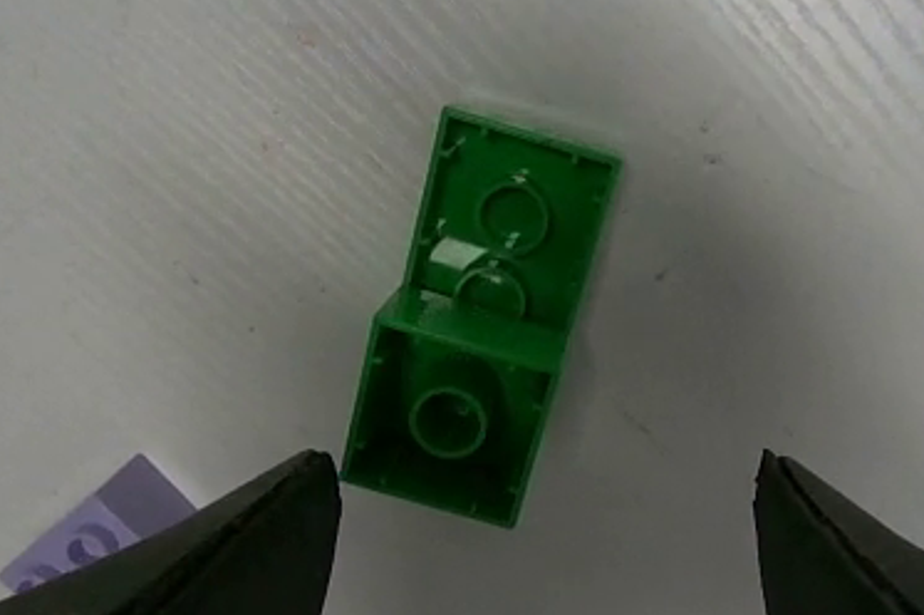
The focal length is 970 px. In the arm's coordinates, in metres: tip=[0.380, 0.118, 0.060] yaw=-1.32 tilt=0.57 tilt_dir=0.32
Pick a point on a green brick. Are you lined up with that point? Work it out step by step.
Green brick: at (466, 353)
Going straight down, the gripper lands at: (553, 432)
Offset right in the picture ~ -0.015 m
Offset up in the picture ~ 0.013 m
Picture right, in the arm's axes = (cos(yaw), sin(yaw)) = (cos(-1.32), sin(-1.32)) = (0.248, -0.969)
Picture up, in the arm's axes = (-sin(yaw), cos(yaw)) = (0.969, 0.248)
Move = offset right * picture right + offset up * picture up = -0.015 * (0.248, -0.969) + 0.013 * (0.969, 0.248) = (0.009, 0.018) m
New position = tip + move = (0.380, 0.118) + (0.009, 0.018) = (0.389, 0.136) m
Length of the move = sqrt(0.009**2 + 0.018**2) = 0.02012 m
Lined up (within 0.02 m)? 0.02012 >= 0.02, so no
